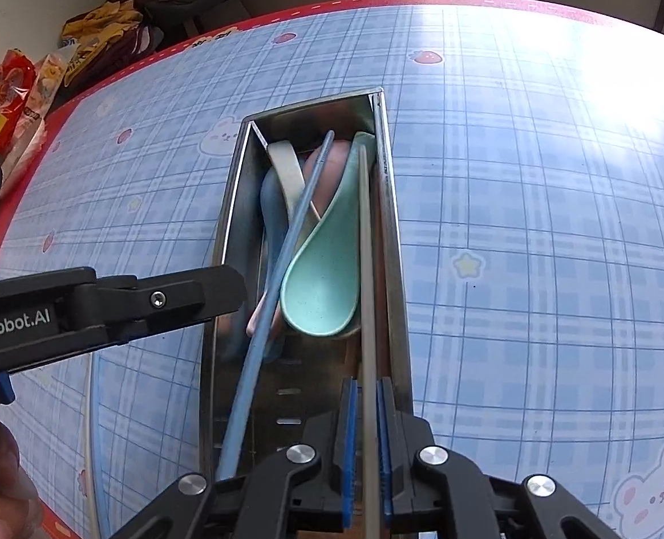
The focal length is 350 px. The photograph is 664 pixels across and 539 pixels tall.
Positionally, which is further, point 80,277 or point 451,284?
point 451,284

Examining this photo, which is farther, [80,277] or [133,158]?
[133,158]

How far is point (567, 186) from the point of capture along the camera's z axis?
18.4 cm

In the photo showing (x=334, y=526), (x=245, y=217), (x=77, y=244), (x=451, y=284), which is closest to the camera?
(x=334, y=526)

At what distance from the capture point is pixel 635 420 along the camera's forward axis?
118mm

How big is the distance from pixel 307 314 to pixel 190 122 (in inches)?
10.75

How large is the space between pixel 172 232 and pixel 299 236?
13.4cm

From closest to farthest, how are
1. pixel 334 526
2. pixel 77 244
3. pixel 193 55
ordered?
pixel 334 526
pixel 77 244
pixel 193 55

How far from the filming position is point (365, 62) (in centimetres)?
28.4

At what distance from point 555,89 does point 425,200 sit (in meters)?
0.17

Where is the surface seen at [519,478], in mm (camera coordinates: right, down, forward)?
(89, 100, 129)

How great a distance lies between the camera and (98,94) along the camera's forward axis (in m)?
0.49

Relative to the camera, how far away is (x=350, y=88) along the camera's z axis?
0.891 feet

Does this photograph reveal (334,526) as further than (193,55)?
No

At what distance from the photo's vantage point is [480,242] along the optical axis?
185 millimetres

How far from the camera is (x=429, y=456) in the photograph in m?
0.07

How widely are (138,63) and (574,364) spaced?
0.73 metres

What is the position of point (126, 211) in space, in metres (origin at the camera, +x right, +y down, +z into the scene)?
(-0.196, -0.058, 0.290)

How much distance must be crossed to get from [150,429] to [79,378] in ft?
0.34

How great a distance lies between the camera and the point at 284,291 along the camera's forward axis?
15.8cm

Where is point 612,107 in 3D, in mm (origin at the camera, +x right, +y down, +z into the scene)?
(227, -143, 199)

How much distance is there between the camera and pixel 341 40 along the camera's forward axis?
315 millimetres

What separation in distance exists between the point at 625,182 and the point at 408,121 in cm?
16.3
